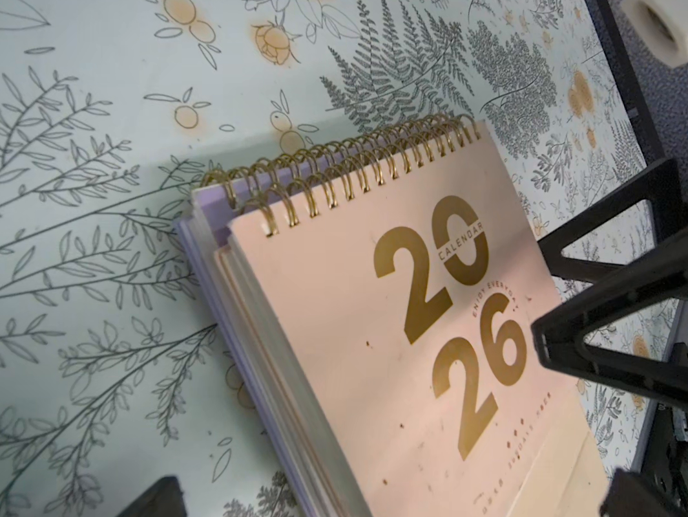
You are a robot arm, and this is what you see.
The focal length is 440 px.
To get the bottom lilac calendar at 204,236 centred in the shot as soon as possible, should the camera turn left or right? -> Left
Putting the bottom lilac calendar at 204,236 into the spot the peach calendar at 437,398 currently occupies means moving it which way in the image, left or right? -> Right
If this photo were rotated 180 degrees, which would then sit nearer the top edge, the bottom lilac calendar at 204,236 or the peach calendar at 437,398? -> The peach calendar
